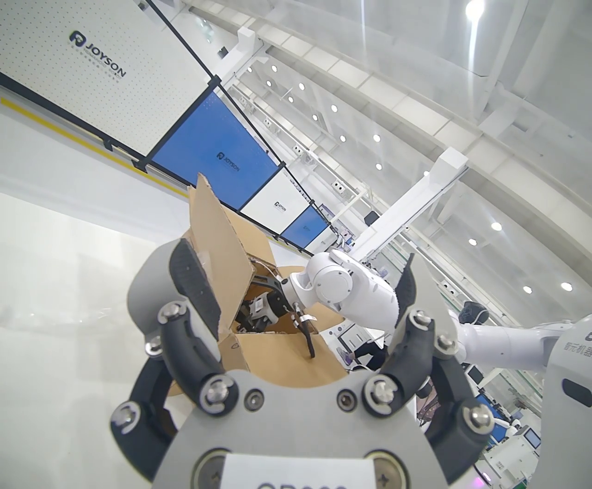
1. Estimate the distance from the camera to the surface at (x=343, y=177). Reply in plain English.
9.83 m, roughly.
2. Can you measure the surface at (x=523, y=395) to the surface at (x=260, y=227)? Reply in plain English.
roughly 10.91 m
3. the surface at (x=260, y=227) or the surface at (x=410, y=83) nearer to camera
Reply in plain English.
The surface at (x=260, y=227), it seems.
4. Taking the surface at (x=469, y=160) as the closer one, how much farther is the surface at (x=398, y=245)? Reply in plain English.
About 2.45 m.
